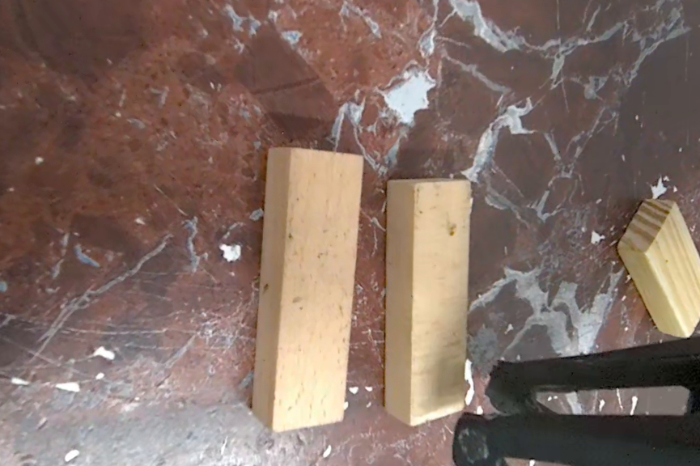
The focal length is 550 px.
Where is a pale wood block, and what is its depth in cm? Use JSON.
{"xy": [660, 256], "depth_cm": 24.3}
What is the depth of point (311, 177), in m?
0.152
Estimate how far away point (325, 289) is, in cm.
15.8
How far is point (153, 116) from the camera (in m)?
0.143
